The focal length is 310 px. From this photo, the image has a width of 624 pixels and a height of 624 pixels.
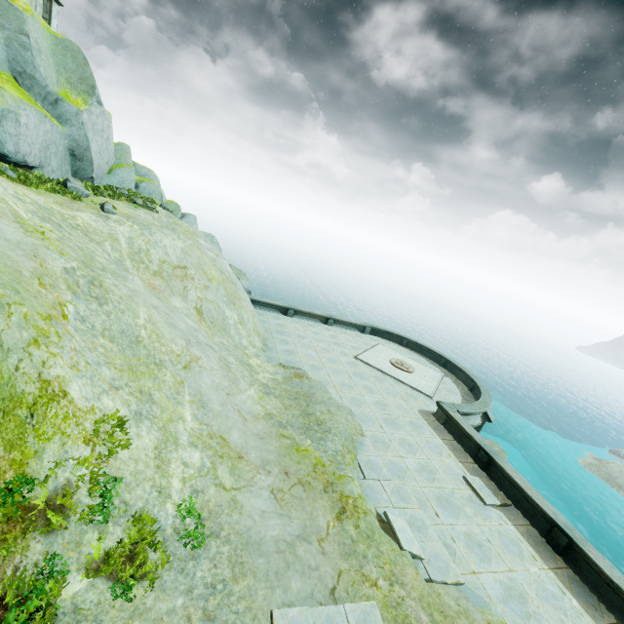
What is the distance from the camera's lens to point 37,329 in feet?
21.5

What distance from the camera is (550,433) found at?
47625 mm

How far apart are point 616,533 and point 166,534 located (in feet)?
158

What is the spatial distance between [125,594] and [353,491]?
6.39 meters

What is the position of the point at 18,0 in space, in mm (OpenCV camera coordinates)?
(-13551, -14360, 14383)

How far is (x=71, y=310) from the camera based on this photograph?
7.73 m

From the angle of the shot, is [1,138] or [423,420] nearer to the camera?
[1,138]

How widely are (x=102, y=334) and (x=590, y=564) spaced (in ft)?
54.0

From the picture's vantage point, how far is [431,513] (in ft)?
35.5

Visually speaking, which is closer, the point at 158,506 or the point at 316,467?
the point at 158,506

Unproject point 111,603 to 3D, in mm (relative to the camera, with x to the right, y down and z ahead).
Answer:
(-3530, 5127, 5496)

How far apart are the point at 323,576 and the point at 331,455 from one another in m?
4.14

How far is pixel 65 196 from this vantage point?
13.9 m

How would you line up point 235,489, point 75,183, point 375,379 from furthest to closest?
point 375,379
point 75,183
point 235,489

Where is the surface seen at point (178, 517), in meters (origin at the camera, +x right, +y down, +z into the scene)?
(-3.07, 4.74, 7.20)

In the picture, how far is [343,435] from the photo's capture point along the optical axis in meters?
12.6

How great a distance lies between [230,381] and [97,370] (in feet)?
17.6

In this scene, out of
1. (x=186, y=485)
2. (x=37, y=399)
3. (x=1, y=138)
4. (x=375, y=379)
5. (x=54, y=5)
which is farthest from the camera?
(x=54, y=5)

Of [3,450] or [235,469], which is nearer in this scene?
[3,450]

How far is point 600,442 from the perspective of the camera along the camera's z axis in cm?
7256

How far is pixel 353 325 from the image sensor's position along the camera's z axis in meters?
28.1

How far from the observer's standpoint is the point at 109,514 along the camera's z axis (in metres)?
6.33

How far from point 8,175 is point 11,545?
13.2 metres
